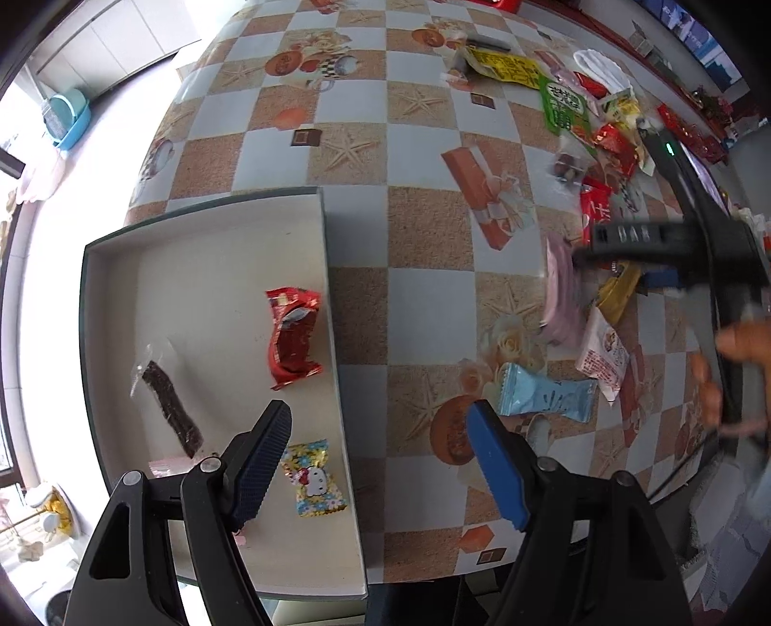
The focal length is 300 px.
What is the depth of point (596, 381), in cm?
19.8
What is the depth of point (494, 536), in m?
0.19
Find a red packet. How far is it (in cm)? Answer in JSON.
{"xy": [292, 337], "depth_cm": 16.5}
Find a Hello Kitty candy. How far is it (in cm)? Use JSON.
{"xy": [313, 477], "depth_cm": 17.4}
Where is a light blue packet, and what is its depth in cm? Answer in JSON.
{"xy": [545, 395], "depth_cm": 18.8}
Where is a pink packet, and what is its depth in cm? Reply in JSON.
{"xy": [562, 299], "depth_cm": 20.7}
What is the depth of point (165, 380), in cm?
15.9
